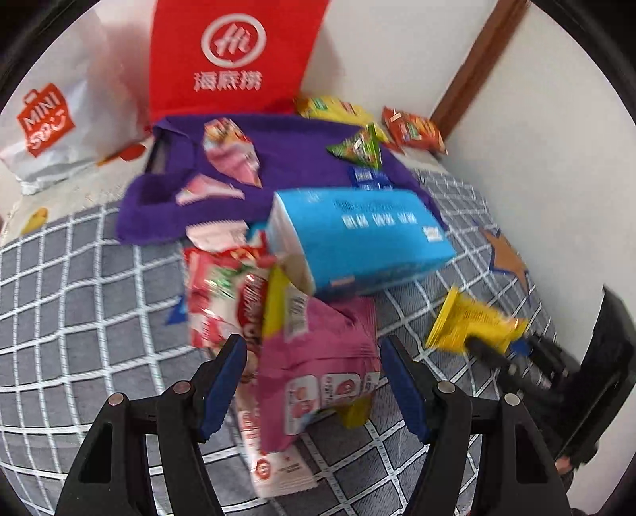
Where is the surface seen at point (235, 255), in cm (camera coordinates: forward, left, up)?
(14.5, 4.8, 1.3)

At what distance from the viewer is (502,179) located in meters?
0.450

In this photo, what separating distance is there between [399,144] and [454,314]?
0.433 metres

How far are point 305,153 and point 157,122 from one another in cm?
22.0

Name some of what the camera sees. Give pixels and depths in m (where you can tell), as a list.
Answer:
- pink snack bag (318,357)
- checked bed cover (80,298)
- blue box (358,242): 0.170 m

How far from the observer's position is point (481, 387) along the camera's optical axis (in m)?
0.195

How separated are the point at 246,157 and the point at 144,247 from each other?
138mm

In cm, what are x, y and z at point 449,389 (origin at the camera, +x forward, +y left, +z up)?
(6.9, -4.7, -4.0)

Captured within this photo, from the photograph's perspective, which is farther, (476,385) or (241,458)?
(476,385)

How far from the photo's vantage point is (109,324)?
0.450 ft

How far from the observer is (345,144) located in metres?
0.320

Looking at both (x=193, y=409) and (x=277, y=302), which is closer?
(x=193, y=409)

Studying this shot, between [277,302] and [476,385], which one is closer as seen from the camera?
[277,302]

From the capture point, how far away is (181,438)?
0.048 m

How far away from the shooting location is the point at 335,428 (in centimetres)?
14.6

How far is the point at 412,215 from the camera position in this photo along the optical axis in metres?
0.206

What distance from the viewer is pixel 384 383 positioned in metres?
0.176

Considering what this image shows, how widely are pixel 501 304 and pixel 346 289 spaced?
0.857ft
